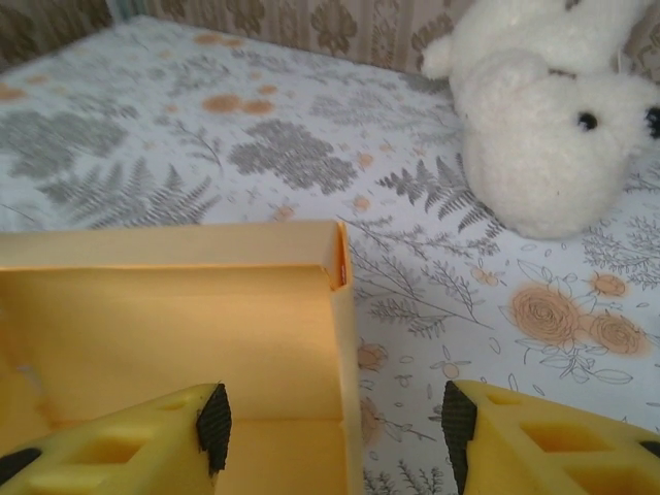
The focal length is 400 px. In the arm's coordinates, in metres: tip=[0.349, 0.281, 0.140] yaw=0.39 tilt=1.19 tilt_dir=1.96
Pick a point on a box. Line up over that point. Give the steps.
Box: pixel (120, 319)
Going straight down, the gripper lands: below the picture
Error right in the picture ≈ -0.088 m
Error up in the picture ≈ 0.055 m
Picture right, in the arm's axes = (cos(yaw), sin(yaw)) = (cos(0.39), sin(0.39)) = (0.925, 0.380)
Picture up, in the arm's axes = (-sin(yaw), cos(yaw)) = (-0.380, 0.925)
Move = error right × picture right + error up × picture up = -0.088 × (0.925, 0.380) + 0.055 × (-0.380, 0.925) = (-0.102, 0.017) m
New position = tip + move = (0.349, 0.281) + (-0.102, 0.017) = (0.247, 0.298) m
Distance to move = √((-0.102)² + 0.017²) = 0.103 m
Lined up before the move (within 0.02 m)? 0.103 ≥ 0.02, so no
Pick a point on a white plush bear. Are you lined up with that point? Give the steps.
White plush bear: pixel (553, 139)
Going straight down, the gripper lands: below the picture
Error right in the picture ≈ 0.136 m
Error up in the picture ≈ 0.176 m
Picture right, in the arm's axes = (cos(yaw), sin(yaw)) = (cos(0.39), sin(0.39)) = (0.925, 0.380)
Picture up, in the arm's axes = (-sin(yaw), cos(yaw)) = (-0.380, 0.925)
Move = error right × picture right + error up × picture up = 0.136 × (0.925, 0.380) + 0.176 × (-0.380, 0.925) = (0.059, 0.214) m
New position = tip + move = (0.349, 0.281) + (0.059, 0.214) = (0.408, 0.495) m
Distance to move = √(0.059² + 0.214²) = 0.222 m
Lined up (within 0.02 m)? 0.222 ≥ 0.02, so no
